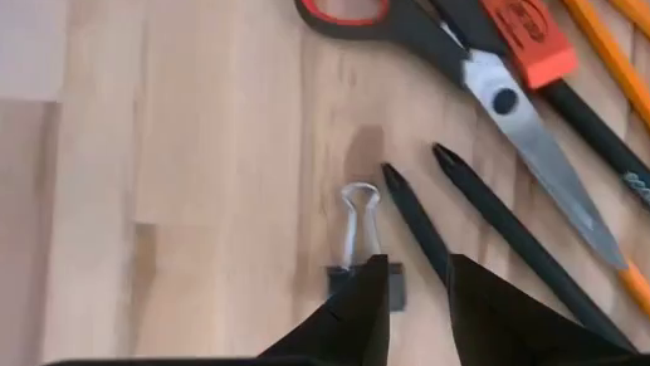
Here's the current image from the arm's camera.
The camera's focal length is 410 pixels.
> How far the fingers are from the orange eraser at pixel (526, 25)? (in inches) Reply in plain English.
From the end effector fingertips to the orange eraser at pixel (526, 25) it is 4.3in.
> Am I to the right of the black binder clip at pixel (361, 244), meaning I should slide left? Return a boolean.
true
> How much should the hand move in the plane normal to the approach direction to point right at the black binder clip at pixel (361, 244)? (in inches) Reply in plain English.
The sideways and vertical offset from the gripper's axis to the black binder clip at pixel (361, 244) is 0.8in to the left and 1.0in down.
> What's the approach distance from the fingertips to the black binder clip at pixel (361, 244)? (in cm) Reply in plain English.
Depth-wise, along the approach, the black binder clip at pixel (361, 244) lies in front of the fingers by 6.6cm.
